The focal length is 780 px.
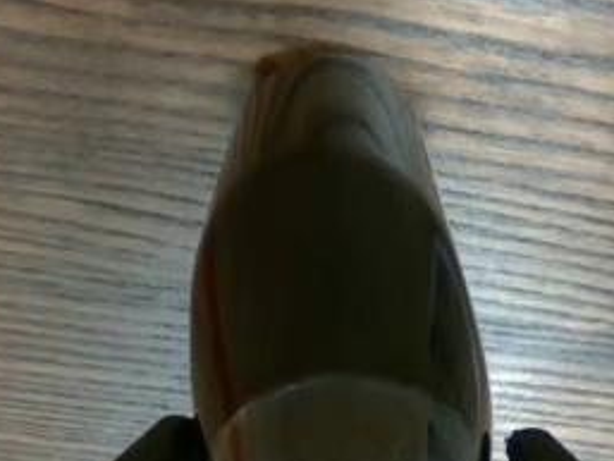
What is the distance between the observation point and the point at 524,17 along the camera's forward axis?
131 mm

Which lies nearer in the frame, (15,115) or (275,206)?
(275,206)

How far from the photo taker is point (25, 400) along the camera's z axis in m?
0.179

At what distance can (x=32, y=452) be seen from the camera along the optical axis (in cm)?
18.6

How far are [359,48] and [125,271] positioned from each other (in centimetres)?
6.6

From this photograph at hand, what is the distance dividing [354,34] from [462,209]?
0.131ft

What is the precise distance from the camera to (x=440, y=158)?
5.70 inches

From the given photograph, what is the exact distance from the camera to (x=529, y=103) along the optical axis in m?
0.139

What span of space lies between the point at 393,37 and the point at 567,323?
0.071m

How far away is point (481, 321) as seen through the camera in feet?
0.529

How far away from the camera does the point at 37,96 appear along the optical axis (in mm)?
145

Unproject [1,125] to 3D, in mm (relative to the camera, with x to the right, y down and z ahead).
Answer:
(-57, -20, 148)

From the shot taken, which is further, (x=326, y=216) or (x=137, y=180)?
(x=137, y=180)

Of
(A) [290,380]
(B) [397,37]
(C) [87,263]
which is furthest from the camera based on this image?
(C) [87,263]

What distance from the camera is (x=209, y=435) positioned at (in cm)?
9.0

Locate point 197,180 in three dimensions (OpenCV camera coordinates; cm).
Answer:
(-2.1, -1.0, 15.1)

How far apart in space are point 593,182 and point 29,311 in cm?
11.8

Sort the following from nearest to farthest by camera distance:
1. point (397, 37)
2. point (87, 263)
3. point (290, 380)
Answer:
point (290, 380) → point (397, 37) → point (87, 263)

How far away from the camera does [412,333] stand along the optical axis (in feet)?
0.288

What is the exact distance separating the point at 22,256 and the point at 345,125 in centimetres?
8.2

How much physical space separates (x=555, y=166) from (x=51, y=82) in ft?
0.311

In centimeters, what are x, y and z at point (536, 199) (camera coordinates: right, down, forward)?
(4.4, -0.6, 14.7)
